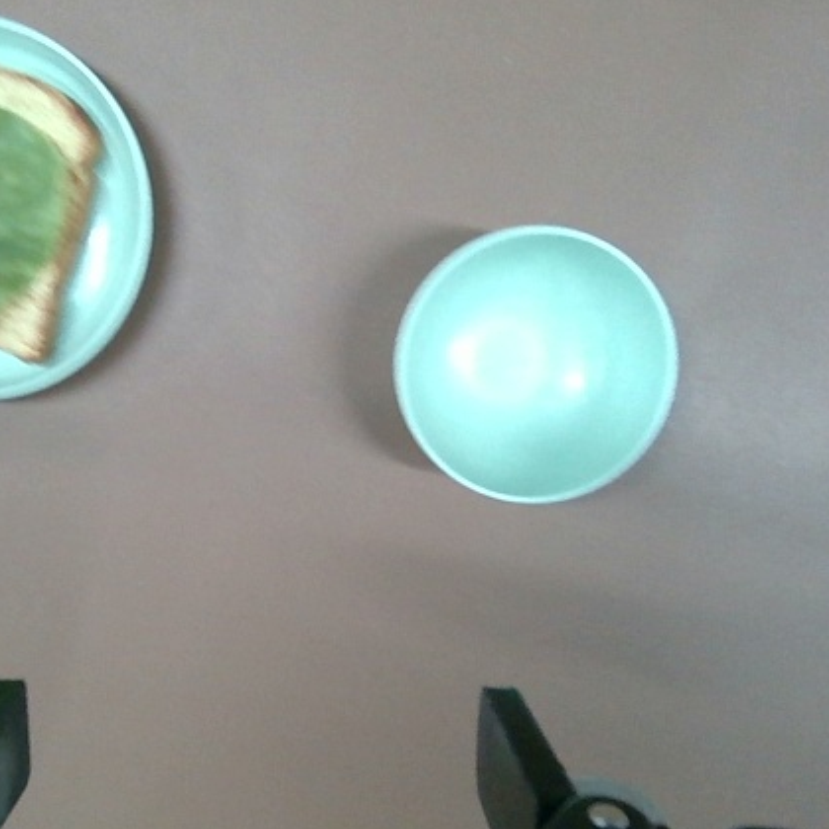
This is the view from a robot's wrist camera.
Estimate the camera's range to the green bowl near 535,360. Use m.
0.419 m
Is the green bowl near 535,360 more than 0.08 m wide, edge to edge? True or false?
true
